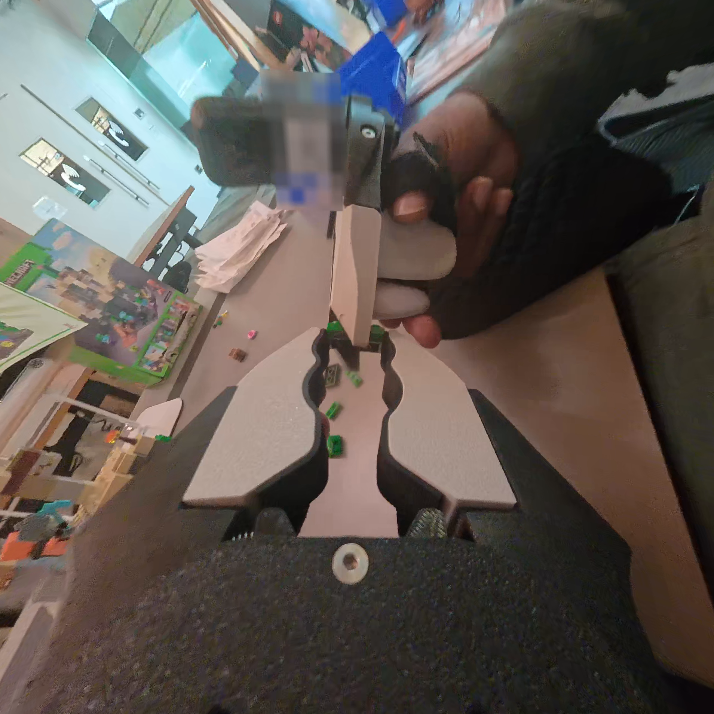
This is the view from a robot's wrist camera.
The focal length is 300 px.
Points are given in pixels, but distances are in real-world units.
the spot at pixel (196, 64)–the spot at pixel (550, 413) distance - 270 in
the spot at pixel (602, 413) distance from lens - 6 in
the spot at pixel (196, 64) camera depth - 182 in
